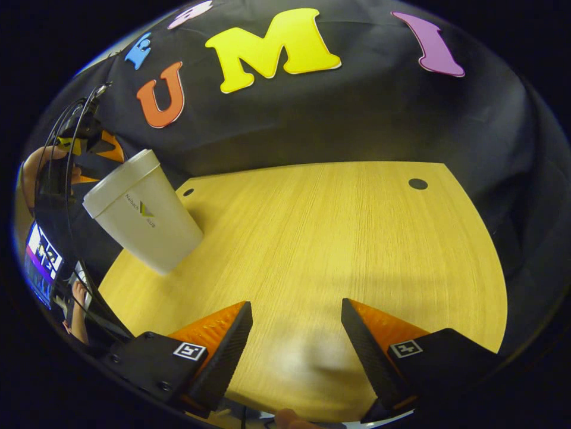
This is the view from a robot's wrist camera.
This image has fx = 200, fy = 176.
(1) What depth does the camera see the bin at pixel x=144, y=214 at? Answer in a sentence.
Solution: Its depth is about 316 mm.
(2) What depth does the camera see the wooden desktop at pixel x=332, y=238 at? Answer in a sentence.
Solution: Its depth is about 357 mm.
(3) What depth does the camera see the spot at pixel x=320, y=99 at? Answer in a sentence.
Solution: Its depth is about 406 mm.
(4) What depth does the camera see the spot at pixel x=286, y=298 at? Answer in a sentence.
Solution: Its depth is about 282 mm.
